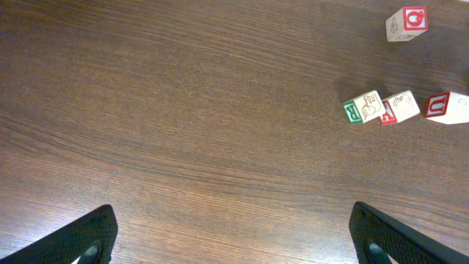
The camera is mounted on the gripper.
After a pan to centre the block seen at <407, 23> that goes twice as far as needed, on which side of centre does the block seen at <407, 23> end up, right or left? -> left
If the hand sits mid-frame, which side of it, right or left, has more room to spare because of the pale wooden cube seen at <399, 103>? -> left
